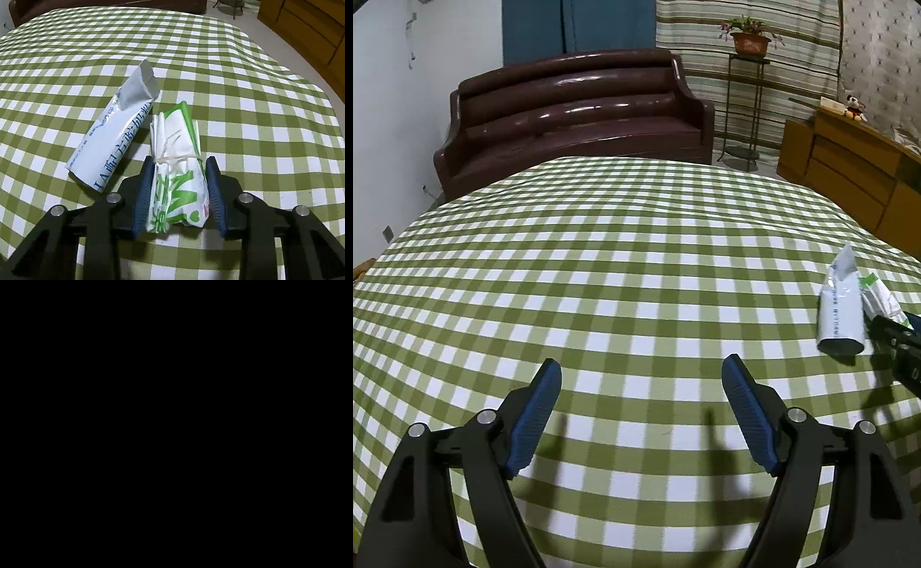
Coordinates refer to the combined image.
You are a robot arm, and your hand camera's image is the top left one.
What's farther from the viewpoint: the green checked tablecloth near column 257, row 132 or the point at column 59, row 24?
=> The point at column 59, row 24
Tell me the distance from the camera to the point at column 168, row 274.
=> Around 10.1 cm
Give me the range from the camera to the point at column 143, row 187.
=> Around 9.2 cm
Estimate the camera's range to the point at column 169, row 254.
=> Around 10.8 cm
Taking depth into account, what's the distance between the point at column 168, row 274 and the green checked tablecloth near column 257, row 132?
=> Around 13.0 cm
The point at column 35, row 19 to the point at column 59, row 24, how far?
=> Around 16.8 cm
Estimate depth: the point at column 315, row 178.
=> Around 12.3 cm
Which is closer: the point at column 35, row 19, the point at column 143, row 274?
=> The point at column 143, row 274
